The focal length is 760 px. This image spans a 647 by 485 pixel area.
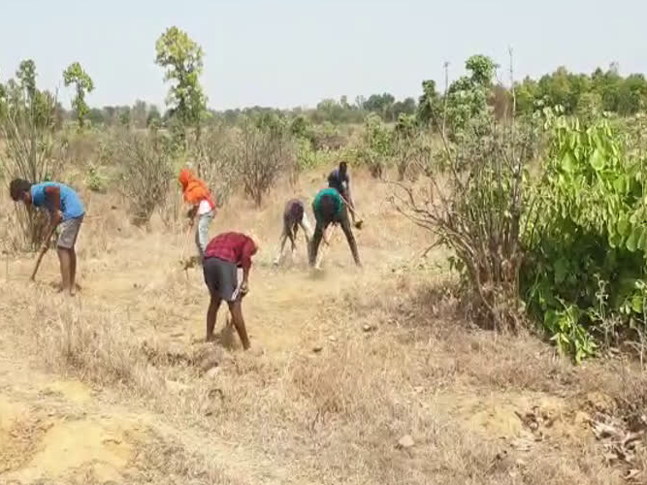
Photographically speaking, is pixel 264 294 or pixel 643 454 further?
pixel 264 294

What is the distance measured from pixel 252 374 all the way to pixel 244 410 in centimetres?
61

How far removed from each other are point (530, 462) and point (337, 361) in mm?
1694

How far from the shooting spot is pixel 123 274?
882cm

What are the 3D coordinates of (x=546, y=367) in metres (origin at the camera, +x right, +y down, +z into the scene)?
(1.55, 0.87, 5.30)

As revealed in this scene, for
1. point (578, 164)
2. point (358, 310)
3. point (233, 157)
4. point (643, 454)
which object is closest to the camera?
point (643, 454)

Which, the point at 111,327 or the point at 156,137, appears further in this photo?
the point at 156,137

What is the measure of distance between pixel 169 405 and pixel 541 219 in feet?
10.5

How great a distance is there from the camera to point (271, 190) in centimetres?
1551

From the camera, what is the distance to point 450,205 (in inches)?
246

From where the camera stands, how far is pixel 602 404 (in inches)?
190

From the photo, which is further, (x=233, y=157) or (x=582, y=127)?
(x=233, y=157)

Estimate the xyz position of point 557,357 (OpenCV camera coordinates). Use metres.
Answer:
(1.67, 0.82, 5.44)

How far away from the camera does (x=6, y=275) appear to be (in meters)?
8.18

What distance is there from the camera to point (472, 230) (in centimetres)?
608

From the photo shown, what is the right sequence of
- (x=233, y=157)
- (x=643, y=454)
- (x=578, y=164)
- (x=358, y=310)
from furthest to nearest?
(x=233, y=157)
(x=358, y=310)
(x=578, y=164)
(x=643, y=454)

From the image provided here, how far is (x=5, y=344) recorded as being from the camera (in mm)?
5766

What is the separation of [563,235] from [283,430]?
2691 millimetres

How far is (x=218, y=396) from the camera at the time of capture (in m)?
4.98

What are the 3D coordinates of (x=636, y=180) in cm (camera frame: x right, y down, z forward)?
(220, -43, 537)

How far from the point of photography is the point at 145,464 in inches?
159

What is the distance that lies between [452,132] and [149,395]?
418 centimetres

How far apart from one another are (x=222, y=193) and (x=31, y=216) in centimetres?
500
